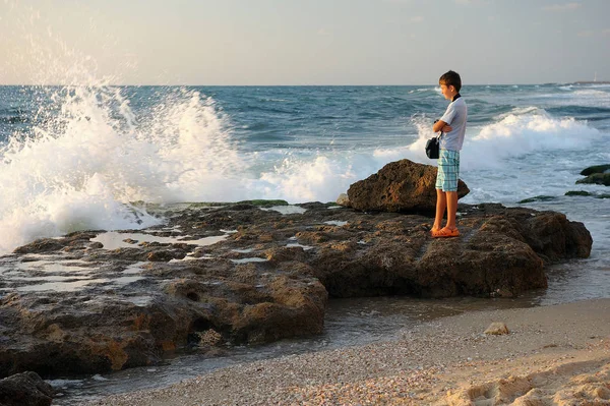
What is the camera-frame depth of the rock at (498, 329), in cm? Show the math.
Edge pixels: (484, 330), (509, 330)
Real size across the view ≈ 17.4 cm
Size in pixels = 509 - 484 = 25 px
Focal length ≈ 680 px
Distance = focal length × real size / size in pixels = 680 × 17.4 / 25 = 473.3 cm
